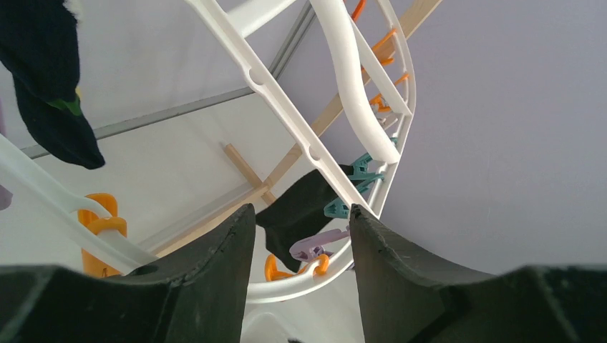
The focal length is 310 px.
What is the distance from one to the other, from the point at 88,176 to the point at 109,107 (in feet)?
0.453

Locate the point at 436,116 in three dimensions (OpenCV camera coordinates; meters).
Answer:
(0.305, -0.130, 0.714)

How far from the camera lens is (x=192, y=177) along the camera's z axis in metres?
0.651

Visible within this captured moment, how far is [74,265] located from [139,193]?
15.7cm

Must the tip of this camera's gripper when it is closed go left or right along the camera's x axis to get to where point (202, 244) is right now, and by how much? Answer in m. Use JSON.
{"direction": "left", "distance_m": 0.030}

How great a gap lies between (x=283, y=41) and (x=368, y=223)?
82.9 cm

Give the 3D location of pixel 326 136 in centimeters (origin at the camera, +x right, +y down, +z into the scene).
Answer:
(6.4, -10.9, 91.6)

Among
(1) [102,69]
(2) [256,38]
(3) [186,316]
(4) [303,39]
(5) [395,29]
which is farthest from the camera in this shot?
(4) [303,39]

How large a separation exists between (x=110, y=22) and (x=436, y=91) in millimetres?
636

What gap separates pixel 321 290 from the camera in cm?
66.7

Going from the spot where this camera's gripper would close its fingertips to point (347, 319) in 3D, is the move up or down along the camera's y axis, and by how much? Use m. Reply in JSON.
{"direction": "down", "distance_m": 0.300}

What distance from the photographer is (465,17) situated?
1.987 feet

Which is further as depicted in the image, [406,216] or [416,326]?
[406,216]

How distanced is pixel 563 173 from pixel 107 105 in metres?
0.906

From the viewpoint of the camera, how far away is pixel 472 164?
27.91 inches

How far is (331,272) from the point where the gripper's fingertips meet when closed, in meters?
0.057

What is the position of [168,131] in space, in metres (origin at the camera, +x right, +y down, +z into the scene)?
(-0.303, -0.093, 0.681)

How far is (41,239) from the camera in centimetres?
46.7

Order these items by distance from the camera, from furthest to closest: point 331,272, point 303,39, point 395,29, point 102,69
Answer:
point 303,39 → point 102,69 → point 395,29 → point 331,272

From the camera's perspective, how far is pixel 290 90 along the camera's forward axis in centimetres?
93.3

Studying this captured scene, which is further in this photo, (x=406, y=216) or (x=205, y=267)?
(x=406, y=216)

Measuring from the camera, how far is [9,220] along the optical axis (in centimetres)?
46.1

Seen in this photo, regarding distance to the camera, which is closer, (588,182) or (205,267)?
(205,267)

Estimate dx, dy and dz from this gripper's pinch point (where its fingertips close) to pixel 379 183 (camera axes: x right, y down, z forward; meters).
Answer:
(0.064, -0.009, 0.112)

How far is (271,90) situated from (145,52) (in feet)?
1.581

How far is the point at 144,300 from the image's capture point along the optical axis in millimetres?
48

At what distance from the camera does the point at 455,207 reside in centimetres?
77.4
